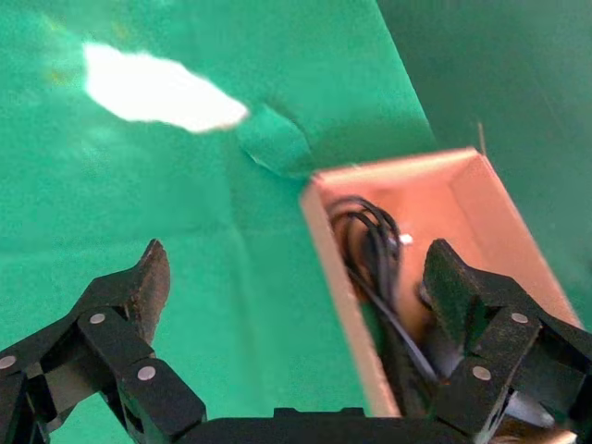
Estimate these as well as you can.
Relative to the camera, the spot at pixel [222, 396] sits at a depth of 290 millimeters.
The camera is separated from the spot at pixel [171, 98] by 394 millimeters.
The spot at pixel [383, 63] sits 506 millimeters from the camera.
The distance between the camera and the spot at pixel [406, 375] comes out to 309 millimeters.
